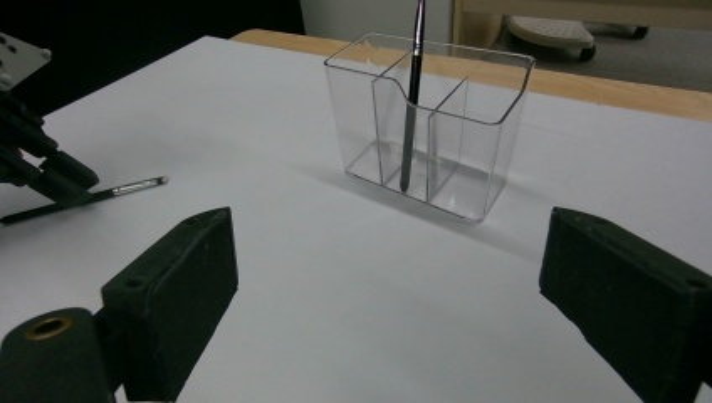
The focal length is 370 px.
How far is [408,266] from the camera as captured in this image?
0.25 m

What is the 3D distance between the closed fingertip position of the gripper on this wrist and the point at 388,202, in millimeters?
181

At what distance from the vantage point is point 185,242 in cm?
7.4

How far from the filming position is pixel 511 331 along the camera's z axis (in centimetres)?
20.6

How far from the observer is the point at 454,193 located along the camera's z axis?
0.26m

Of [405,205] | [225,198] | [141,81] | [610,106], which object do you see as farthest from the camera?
[141,81]

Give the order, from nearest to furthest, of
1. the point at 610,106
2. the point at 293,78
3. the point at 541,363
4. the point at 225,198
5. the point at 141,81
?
the point at 541,363
the point at 225,198
the point at 610,106
the point at 293,78
the point at 141,81

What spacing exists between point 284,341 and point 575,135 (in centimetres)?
29.8

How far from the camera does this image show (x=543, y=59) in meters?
1.66

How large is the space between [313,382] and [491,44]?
1989 millimetres

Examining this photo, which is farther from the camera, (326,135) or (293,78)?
(293,78)

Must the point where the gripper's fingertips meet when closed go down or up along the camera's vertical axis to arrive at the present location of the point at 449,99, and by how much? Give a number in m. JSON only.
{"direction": "up", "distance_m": 0.074}

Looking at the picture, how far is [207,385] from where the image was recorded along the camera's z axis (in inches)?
8.06

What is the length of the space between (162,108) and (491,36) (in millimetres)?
1750

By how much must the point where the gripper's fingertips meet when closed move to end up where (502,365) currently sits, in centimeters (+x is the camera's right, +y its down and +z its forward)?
(7.0, 8.1, 8.1)

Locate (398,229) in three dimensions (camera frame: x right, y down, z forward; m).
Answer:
(0.032, 0.021, 0.271)

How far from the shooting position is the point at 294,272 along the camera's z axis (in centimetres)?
25.3

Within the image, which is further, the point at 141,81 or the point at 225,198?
the point at 141,81

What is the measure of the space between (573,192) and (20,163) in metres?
0.43

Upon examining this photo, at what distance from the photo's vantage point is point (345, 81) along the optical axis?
0.25 metres

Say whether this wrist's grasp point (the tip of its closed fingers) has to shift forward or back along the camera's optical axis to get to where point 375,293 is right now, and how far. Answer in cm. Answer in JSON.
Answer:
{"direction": "forward", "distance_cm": 12.2}

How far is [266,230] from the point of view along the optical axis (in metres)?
0.28

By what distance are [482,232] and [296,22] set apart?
1.62 meters

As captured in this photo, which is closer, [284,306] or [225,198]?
[284,306]

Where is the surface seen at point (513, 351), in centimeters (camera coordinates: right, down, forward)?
(8.6, 8.2, 19.8)

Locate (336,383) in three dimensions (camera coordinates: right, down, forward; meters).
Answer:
(-0.010, 0.099, 0.197)

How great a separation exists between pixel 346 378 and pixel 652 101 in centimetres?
41.0
